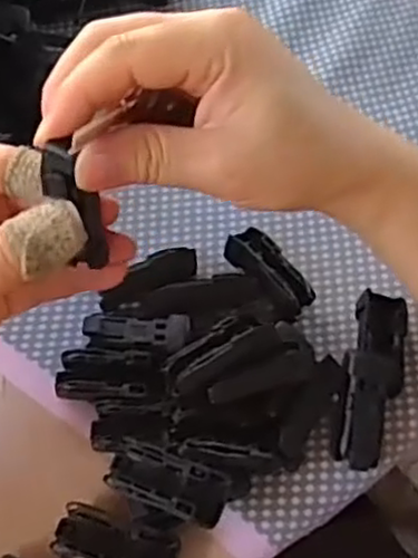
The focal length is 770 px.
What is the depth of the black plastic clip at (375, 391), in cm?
33.0
